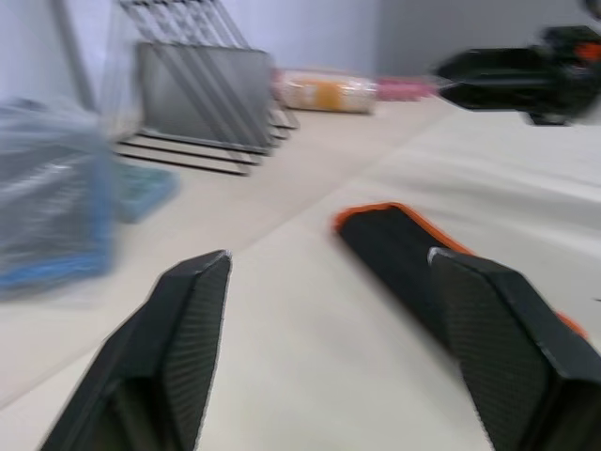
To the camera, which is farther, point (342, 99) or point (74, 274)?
point (342, 99)

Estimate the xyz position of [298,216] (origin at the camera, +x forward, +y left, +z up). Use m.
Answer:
(0.324, 0.003, 0.007)

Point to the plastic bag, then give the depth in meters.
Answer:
[53, 194], 0.279 meters

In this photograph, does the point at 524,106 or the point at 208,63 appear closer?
the point at 524,106

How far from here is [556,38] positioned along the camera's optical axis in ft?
0.817

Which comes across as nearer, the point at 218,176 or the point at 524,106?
the point at 524,106

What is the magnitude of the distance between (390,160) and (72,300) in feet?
1.094

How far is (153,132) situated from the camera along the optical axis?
489mm

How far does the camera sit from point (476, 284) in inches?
2.94

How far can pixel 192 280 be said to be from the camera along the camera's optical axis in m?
0.072

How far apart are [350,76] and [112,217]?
1.380 ft

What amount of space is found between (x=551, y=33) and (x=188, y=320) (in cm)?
30.8

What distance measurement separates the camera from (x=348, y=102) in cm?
56.1

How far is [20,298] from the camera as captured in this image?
0.243 meters

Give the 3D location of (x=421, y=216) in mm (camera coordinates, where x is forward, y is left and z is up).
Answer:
(316, -102, 6)

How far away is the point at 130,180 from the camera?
32.1 cm

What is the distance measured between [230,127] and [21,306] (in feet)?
0.883

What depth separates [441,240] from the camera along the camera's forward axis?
274 mm
